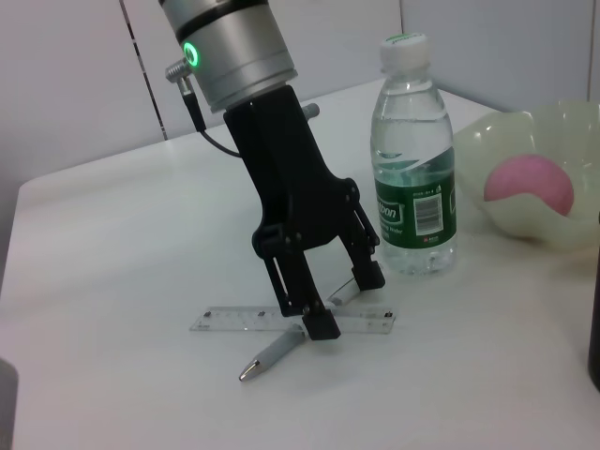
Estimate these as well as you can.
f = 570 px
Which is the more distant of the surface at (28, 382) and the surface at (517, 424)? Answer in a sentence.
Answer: The more distant is the surface at (28, 382).
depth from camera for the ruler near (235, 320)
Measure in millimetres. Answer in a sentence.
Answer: Its depth is about 444 mm.
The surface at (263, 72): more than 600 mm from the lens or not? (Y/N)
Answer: N
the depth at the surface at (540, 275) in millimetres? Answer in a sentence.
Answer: That's 430 mm.
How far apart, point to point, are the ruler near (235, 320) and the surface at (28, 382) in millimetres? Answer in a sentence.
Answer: The distance is about 156 mm.
